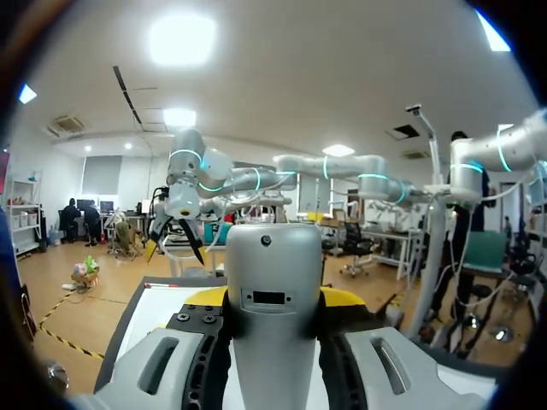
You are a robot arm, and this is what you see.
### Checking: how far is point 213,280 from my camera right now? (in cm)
68.5

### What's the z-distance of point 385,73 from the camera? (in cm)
132.5

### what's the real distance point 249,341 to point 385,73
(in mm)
2392

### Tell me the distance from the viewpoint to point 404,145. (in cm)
306.7

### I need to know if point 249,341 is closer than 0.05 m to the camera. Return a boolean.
false

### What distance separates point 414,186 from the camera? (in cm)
77.5

